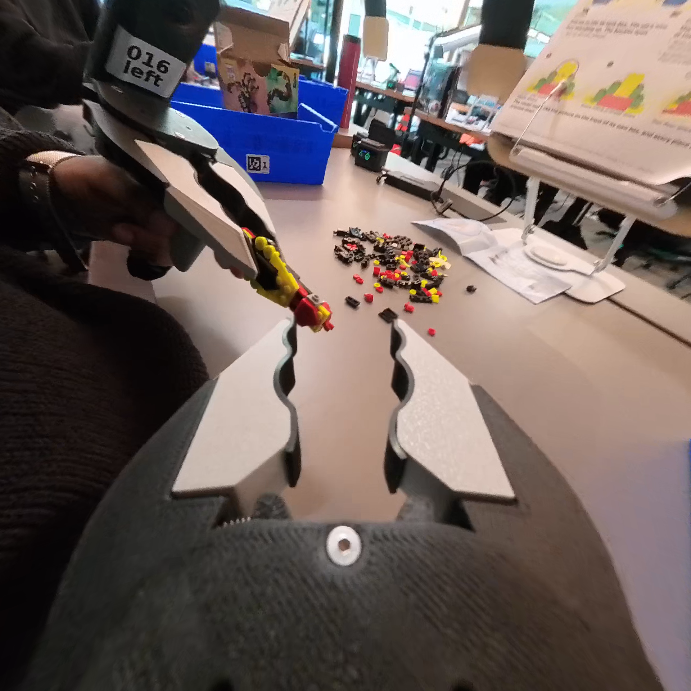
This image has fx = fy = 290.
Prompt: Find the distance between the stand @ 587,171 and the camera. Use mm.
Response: 368

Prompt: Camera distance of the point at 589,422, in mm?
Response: 261

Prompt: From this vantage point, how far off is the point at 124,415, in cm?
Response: 15.9

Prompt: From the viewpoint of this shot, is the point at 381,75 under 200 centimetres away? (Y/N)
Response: N

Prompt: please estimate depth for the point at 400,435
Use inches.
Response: 2.9

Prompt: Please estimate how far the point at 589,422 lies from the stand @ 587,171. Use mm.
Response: 321

